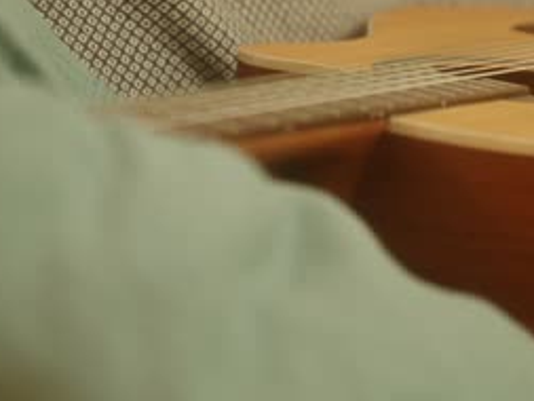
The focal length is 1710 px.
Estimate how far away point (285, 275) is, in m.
0.845
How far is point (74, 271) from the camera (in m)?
0.774
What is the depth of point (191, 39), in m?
1.373
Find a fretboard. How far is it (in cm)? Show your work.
Pixel: (309, 104)
Edges: (127, 112), (524, 87)
Span in pixels = sqrt((524 - 127)^2 + (112 - 87)^2) = 398 px
Real span ≈ 24.7 cm
Distance from the camera = focal length * real span / span in pixels = 1710 * 24.7 / 398 = 106.1 cm
